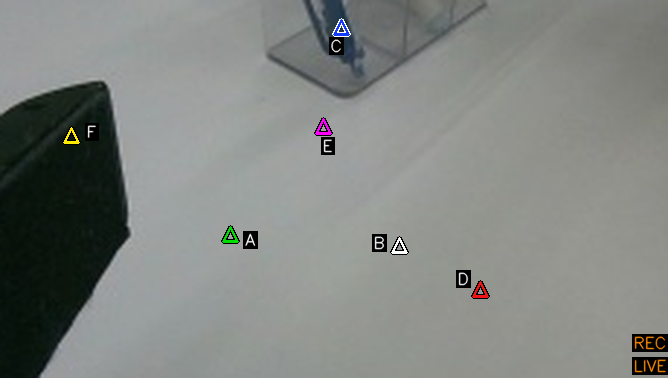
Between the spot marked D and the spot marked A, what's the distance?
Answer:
9.4 centimeters.
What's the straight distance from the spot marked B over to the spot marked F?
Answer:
17.3 centimeters.
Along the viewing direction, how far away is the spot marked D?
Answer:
22.2 centimeters.
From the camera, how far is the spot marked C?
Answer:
27.5 centimeters.
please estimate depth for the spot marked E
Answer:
28.4 centimeters.
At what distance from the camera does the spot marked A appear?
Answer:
24.3 centimeters.
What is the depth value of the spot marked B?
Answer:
23.6 centimeters.
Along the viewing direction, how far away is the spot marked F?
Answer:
7.4 centimeters.
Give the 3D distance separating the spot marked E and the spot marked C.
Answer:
4.5 centimeters.
